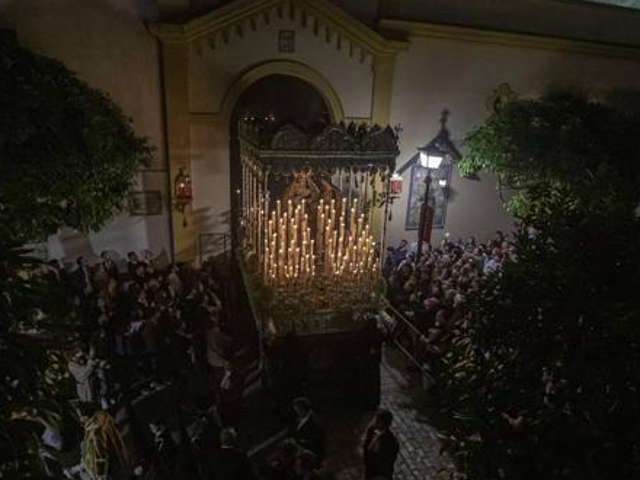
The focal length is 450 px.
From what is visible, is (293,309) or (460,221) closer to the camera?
(293,309)

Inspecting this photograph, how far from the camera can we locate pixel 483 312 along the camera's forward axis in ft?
12.9

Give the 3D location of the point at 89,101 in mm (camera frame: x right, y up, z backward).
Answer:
(-4921, 2961, -9563)

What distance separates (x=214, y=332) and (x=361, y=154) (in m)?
4.37

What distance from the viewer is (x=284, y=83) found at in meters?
13.1

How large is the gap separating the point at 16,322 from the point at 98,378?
5.48m

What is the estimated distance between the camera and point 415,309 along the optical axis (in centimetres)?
1015

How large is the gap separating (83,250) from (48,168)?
4.24 metres

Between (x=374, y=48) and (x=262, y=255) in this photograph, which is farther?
(x=374, y=48)

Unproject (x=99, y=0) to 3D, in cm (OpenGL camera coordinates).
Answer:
(-534, 579, -1090)

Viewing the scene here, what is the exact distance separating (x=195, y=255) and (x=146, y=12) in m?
6.41

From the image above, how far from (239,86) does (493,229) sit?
1020 centimetres

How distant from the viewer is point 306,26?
12456 millimetres

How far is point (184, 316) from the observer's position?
892cm

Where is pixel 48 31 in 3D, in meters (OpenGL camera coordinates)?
(-6.44, 4.95, -10.62)

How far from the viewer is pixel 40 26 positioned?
34.6ft

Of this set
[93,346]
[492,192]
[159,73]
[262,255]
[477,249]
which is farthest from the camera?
[492,192]

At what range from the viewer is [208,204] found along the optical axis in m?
12.8

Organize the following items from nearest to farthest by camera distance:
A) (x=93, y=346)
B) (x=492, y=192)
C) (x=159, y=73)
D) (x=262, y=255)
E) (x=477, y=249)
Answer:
1. (x=93, y=346)
2. (x=262, y=255)
3. (x=159, y=73)
4. (x=477, y=249)
5. (x=492, y=192)

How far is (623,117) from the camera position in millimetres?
14005

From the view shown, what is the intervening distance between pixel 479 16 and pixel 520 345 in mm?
13471

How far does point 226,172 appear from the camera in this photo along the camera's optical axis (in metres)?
12.7
